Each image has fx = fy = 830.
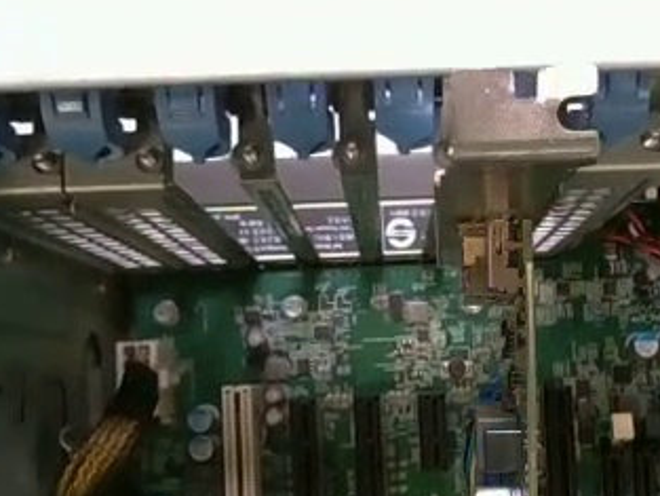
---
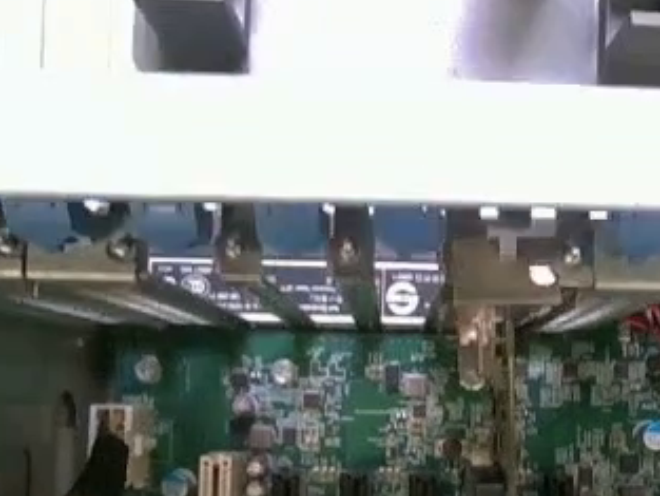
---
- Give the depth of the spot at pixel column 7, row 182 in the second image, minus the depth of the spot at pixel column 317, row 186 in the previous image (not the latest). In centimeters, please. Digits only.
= -7.4
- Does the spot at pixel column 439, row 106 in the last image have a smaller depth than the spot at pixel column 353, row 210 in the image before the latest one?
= Yes
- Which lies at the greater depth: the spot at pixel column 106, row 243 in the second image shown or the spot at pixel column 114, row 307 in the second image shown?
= spot at pixel column 114, row 307 in the second image shown
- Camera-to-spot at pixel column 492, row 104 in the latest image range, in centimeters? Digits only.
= 11.1
